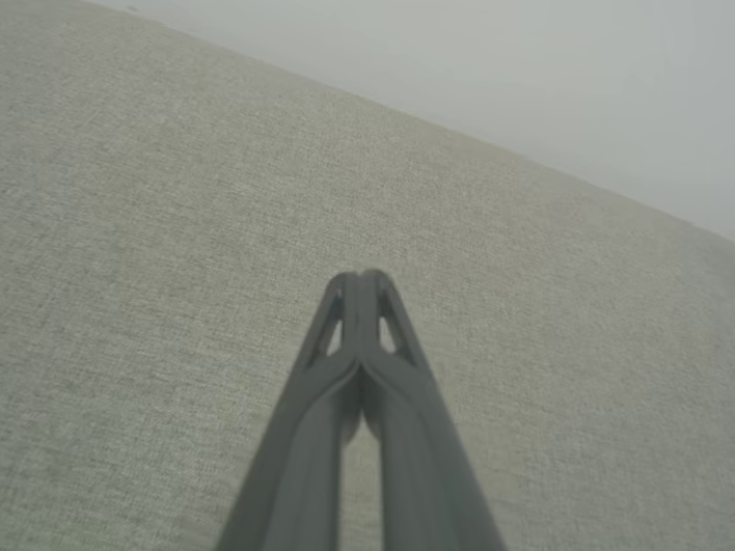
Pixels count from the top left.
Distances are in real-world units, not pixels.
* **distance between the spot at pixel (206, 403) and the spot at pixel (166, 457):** 2.3 cm
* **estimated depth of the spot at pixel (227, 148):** 30.8 cm
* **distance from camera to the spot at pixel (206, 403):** 19.7 cm
